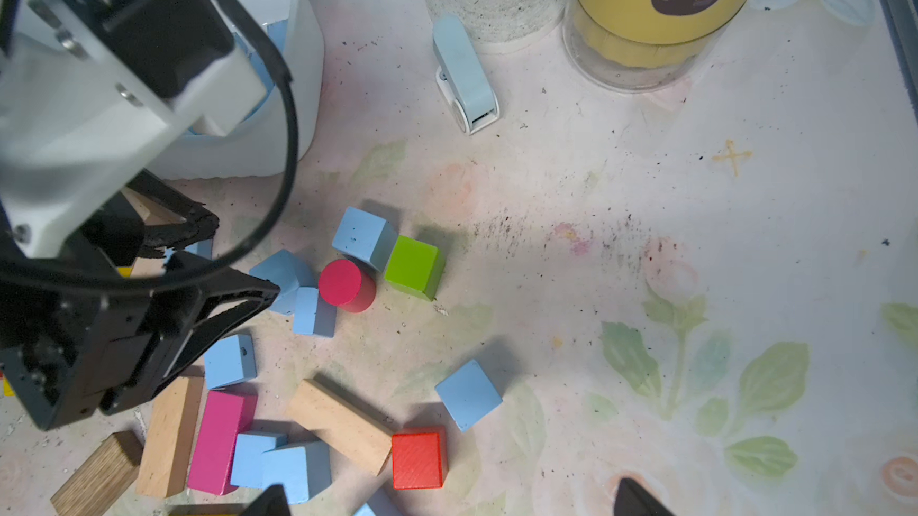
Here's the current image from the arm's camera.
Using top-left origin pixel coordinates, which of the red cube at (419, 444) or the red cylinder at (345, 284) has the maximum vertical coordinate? The red cube
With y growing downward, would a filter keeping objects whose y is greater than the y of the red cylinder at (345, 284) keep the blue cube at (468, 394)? Yes
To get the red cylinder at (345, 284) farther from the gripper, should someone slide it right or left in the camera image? Left
